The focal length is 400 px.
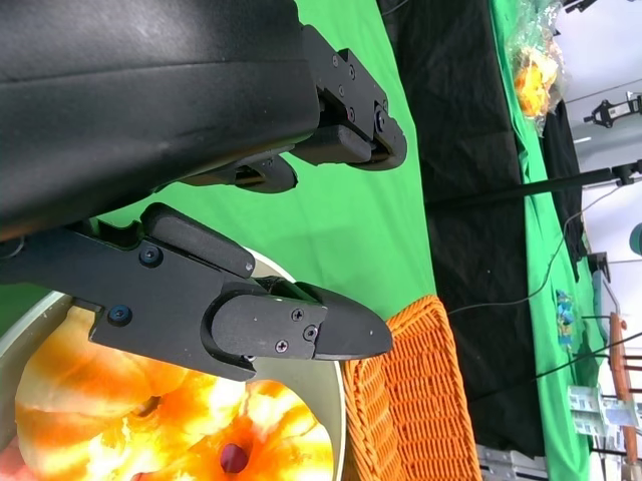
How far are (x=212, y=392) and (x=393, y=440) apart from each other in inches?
11.88

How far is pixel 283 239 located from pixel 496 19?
679 mm

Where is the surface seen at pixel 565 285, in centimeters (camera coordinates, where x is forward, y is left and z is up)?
(97.6, -59.4, -11.0)

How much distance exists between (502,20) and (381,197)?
524 millimetres

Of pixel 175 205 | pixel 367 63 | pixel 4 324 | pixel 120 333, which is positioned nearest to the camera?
pixel 120 333

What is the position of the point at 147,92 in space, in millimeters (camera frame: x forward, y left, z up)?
(68, 31, 26)

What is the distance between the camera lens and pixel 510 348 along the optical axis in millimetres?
871

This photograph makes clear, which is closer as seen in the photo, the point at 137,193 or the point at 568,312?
the point at 137,193

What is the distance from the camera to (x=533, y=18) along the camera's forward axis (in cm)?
74.5

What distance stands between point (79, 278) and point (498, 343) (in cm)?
93.3

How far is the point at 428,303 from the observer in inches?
15.54

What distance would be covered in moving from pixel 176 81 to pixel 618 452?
1.224 m

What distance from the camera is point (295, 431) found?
222mm

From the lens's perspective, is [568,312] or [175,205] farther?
[568,312]

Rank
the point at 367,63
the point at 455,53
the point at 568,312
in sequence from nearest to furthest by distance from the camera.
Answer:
the point at 367,63 → the point at 455,53 → the point at 568,312

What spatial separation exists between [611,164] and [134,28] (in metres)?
1.861

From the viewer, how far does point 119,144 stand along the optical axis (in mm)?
66

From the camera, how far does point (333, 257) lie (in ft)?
1.364

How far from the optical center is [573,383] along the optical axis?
0.901 meters

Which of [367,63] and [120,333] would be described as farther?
[367,63]

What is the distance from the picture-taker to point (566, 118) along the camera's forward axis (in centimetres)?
116.4

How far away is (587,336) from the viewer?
109.1 cm

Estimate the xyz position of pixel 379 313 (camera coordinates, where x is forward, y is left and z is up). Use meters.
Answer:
(0.473, -0.062, -0.086)
